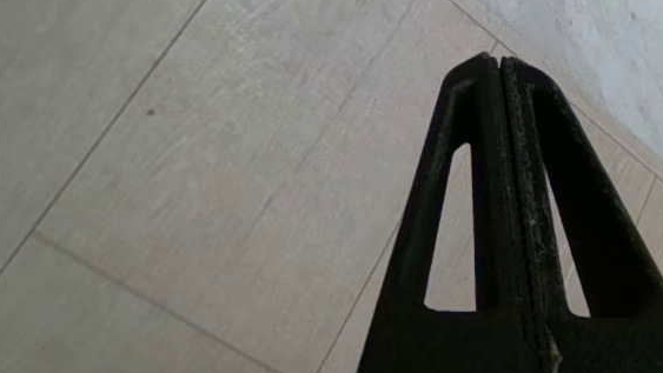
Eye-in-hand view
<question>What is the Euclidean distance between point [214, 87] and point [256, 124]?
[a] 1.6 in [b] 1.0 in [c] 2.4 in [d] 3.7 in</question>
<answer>[a]</answer>
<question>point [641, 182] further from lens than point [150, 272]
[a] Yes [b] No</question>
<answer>[a]</answer>
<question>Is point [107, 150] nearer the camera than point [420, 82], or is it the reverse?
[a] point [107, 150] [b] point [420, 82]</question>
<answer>[a]</answer>
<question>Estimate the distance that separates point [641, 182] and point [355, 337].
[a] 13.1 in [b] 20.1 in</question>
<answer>[a]</answer>
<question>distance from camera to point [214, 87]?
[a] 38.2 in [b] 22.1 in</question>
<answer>[b]</answer>
